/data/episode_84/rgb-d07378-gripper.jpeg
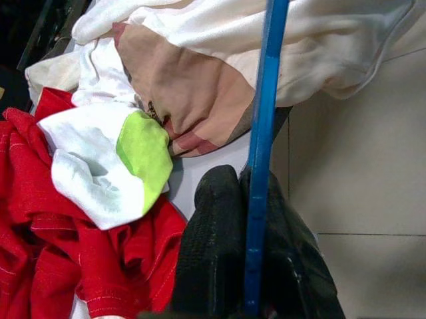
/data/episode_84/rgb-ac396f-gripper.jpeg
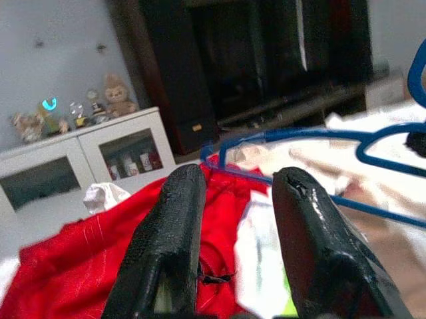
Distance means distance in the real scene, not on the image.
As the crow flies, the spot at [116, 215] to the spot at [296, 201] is 26 cm.
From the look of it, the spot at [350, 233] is 6 cm from the camera.
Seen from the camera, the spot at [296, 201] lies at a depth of 8 cm.
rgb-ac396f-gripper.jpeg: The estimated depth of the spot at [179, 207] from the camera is 7 cm.
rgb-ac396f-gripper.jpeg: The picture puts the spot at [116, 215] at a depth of 30 cm.
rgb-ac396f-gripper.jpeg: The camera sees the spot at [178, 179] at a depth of 8 cm.
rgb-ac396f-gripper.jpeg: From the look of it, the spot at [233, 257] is 26 cm from the camera.
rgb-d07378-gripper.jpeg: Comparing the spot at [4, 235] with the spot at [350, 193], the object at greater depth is the spot at [350, 193].
